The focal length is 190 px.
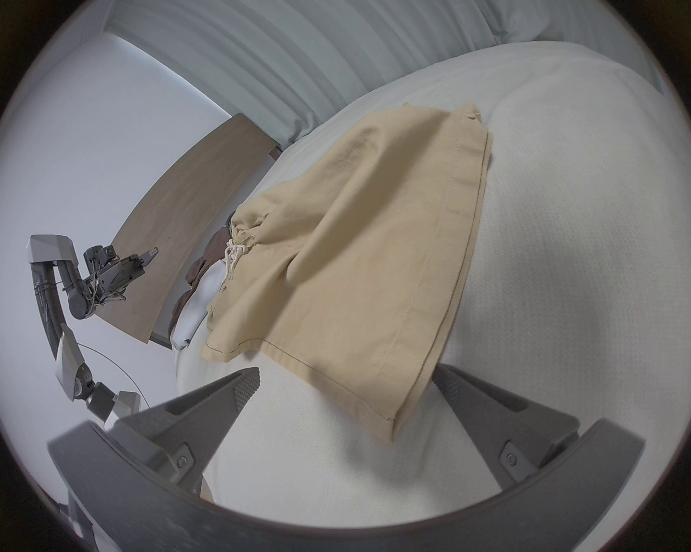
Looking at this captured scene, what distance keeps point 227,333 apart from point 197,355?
0.258 metres

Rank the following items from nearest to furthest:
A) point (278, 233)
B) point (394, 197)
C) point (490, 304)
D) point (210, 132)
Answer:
point (490, 304), point (394, 197), point (278, 233), point (210, 132)

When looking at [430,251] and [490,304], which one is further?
[430,251]

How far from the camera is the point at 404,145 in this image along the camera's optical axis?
102 mm

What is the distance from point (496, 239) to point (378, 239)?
73mm

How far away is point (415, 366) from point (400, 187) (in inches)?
4.36

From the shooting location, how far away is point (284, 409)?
0.115 m

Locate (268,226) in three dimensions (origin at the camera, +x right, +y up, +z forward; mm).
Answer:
(-96, 63, 222)

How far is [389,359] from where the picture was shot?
0.087 metres

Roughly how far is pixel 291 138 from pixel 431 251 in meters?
1.428

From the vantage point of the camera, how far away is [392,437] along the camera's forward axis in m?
0.066

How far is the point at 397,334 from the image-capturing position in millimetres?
92

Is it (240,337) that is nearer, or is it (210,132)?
(240,337)

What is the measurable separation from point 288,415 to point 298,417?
0.038 ft

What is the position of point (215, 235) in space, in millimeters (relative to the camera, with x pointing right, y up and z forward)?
(-466, 149, 579)

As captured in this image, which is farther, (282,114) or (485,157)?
(282,114)

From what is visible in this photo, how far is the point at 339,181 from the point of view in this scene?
130 mm

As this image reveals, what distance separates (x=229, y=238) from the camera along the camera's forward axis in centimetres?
47.8

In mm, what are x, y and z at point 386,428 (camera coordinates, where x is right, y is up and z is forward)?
(19, -69, 70)

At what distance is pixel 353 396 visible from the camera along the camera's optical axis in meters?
0.090

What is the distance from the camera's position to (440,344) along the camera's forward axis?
0.076 m

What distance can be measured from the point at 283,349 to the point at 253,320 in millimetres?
41

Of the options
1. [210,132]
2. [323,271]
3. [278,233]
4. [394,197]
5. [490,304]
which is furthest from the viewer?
[210,132]
